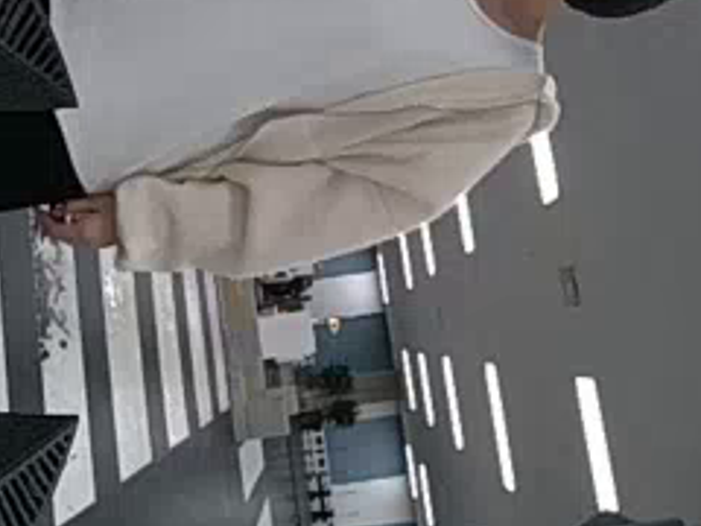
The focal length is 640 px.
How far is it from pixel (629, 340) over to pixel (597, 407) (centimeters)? 73
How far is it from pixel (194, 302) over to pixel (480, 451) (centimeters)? 404
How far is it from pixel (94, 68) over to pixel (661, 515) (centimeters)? 367
